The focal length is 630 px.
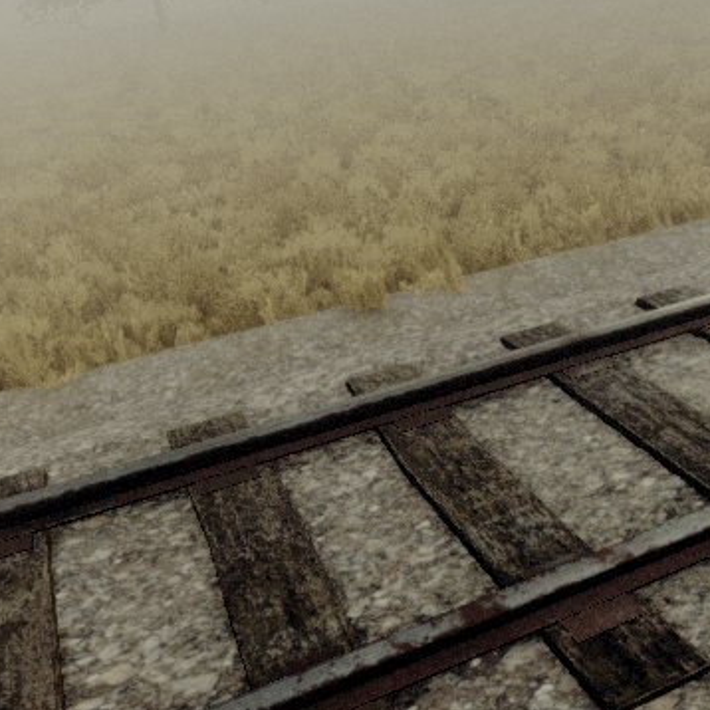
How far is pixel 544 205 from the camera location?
26.7ft

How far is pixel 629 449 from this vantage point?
368 cm

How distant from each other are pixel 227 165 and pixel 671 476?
896 cm

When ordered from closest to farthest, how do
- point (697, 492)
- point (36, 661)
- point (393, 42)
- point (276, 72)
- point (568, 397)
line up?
point (36, 661) → point (697, 492) → point (568, 397) → point (276, 72) → point (393, 42)

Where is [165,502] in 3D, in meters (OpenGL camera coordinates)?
(-1.06, -0.83, -3.42)

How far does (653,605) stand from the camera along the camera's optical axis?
2775mm

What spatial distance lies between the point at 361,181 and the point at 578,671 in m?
7.09

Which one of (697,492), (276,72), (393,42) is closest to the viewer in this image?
(697,492)

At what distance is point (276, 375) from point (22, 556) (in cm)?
220

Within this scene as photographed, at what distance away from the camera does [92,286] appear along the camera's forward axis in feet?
22.1

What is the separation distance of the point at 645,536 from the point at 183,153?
10282mm

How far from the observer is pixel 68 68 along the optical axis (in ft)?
69.0

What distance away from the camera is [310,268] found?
6910 mm

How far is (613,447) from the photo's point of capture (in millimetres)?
3689

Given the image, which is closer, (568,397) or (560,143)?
(568,397)

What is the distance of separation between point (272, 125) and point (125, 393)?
9646 millimetres

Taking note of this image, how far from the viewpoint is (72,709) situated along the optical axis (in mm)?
2403

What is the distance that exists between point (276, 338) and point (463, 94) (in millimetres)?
10950

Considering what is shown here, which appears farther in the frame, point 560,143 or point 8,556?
point 560,143

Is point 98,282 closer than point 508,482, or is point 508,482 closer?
point 508,482

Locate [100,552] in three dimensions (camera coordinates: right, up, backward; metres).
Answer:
(-1.31, -1.02, -3.12)

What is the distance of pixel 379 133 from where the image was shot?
1077 cm

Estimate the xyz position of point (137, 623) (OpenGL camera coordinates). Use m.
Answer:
(-0.99, -1.23, -2.74)
